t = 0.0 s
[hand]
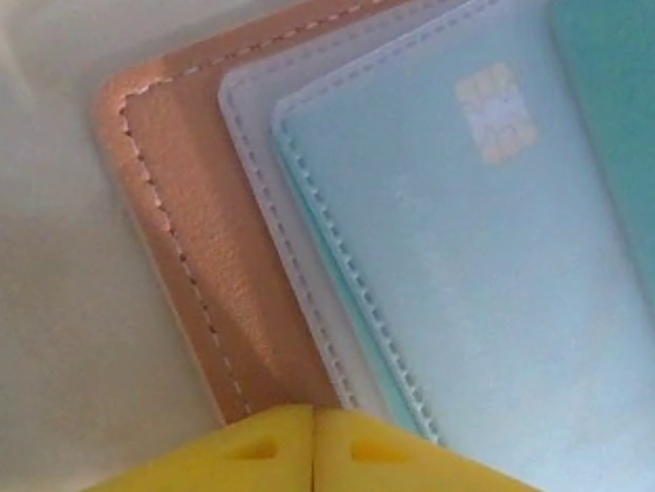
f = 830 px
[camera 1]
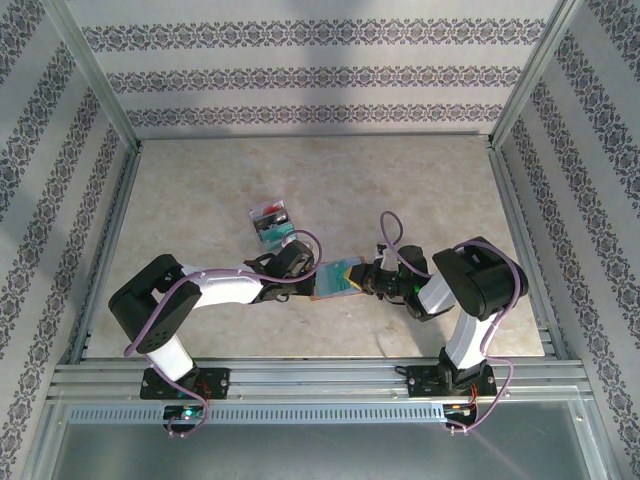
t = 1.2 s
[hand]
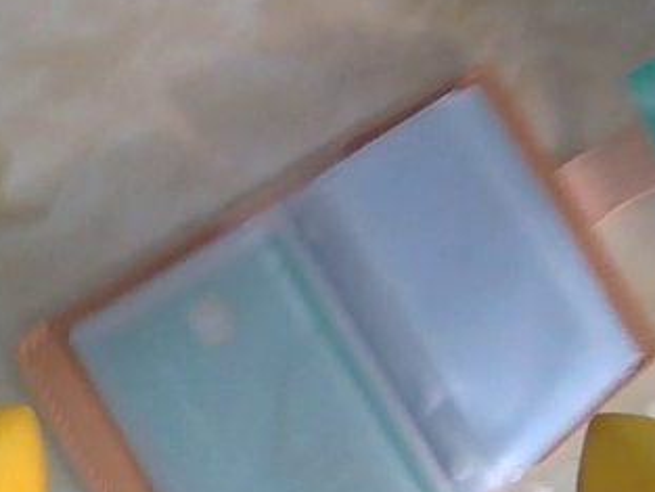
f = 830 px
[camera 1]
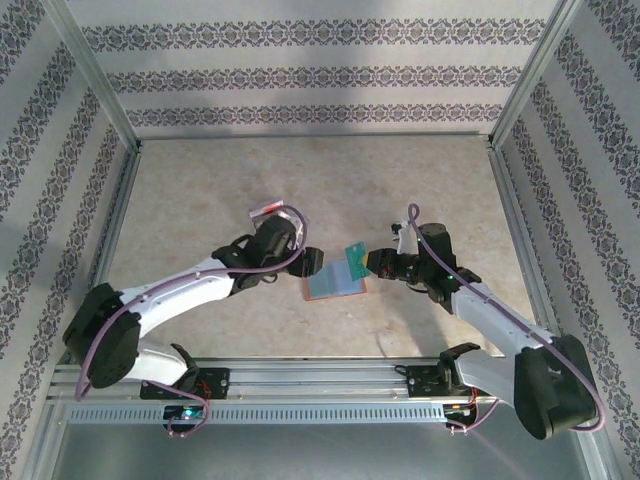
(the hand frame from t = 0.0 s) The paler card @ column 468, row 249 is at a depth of 97 mm.
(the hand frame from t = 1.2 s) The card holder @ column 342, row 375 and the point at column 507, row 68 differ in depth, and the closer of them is the card holder @ column 342, row 375.
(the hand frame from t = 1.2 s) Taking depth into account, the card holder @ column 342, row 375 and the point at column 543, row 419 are 61 mm apart.
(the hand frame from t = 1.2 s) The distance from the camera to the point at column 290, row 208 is 219 mm.
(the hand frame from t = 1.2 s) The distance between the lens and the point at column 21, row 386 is 195 mm.
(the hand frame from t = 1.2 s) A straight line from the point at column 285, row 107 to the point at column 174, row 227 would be 47 mm long.
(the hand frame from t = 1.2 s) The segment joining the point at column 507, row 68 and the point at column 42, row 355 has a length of 161 mm.
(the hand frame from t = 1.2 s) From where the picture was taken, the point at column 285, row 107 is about 229 mm away.
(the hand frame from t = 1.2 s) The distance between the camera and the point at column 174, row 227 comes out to 213 mm.
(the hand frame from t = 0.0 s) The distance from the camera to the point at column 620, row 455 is 103 mm.
